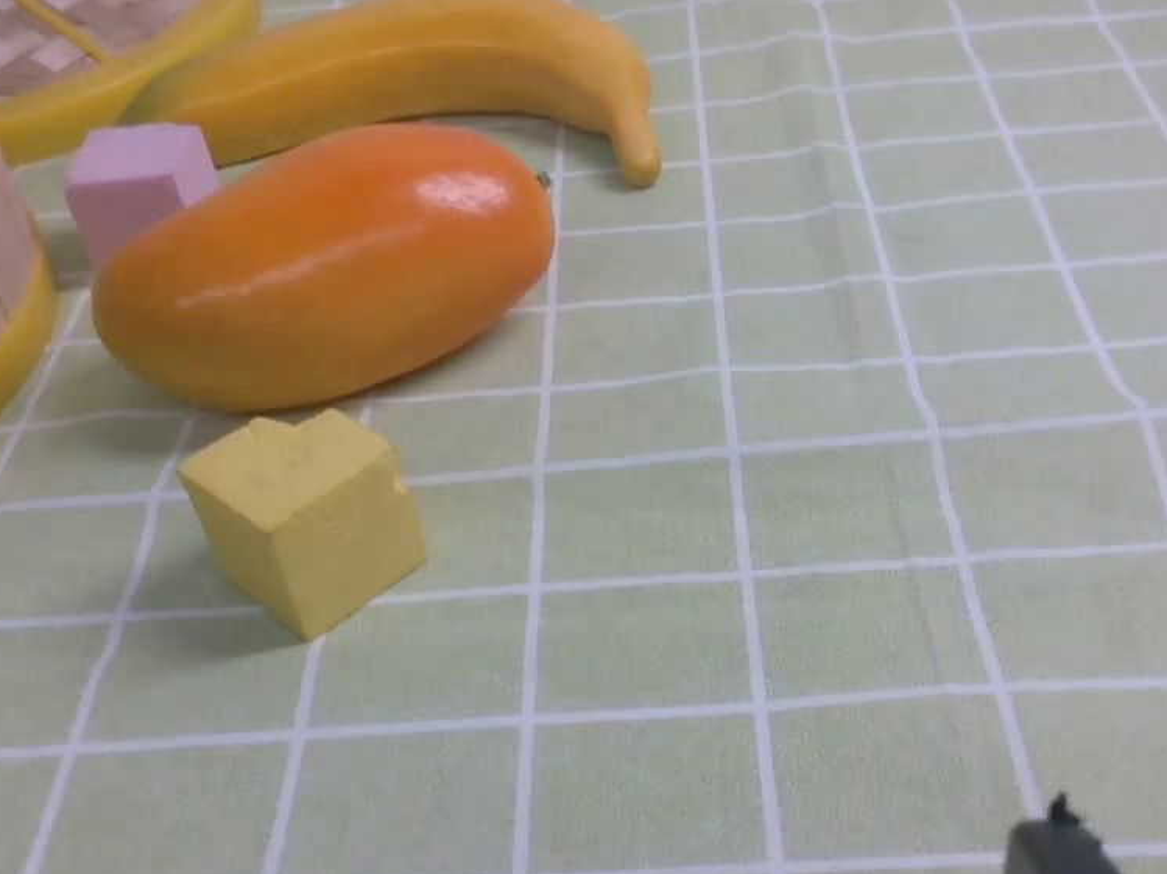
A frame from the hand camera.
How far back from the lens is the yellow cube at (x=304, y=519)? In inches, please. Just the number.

12.0

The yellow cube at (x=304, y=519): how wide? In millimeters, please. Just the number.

49

